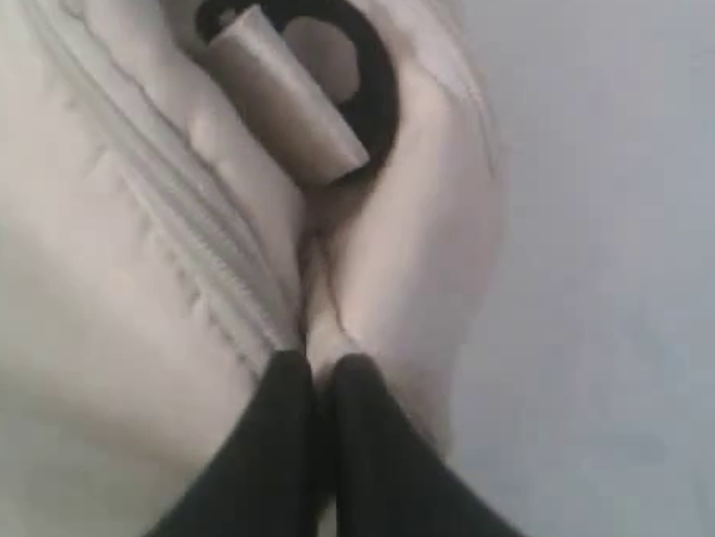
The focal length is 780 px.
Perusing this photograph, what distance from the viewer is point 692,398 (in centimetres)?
34.7

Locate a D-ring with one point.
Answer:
[374, 78]

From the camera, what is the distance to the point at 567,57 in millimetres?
354

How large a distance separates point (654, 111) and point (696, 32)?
0.046m

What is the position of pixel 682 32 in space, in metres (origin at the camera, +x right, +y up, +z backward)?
(0.151, 0.110, -0.367)

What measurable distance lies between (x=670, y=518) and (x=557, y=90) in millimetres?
186

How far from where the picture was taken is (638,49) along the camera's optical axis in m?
0.361

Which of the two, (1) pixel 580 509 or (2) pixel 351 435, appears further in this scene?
(1) pixel 580 509

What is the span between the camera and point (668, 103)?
1.186 ft

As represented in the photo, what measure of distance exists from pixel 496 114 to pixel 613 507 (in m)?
0.170

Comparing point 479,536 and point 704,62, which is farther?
point 704,62

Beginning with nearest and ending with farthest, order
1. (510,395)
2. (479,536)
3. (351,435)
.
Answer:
(479,536)
(351,435)
(510,395)

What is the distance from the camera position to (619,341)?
34.3cm

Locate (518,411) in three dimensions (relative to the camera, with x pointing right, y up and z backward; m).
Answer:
(0.066, -0.058, -0.331)

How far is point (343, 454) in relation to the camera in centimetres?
9.3

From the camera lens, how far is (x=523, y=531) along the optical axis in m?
0.326

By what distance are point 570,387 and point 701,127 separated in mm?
135

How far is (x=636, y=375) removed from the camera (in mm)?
343
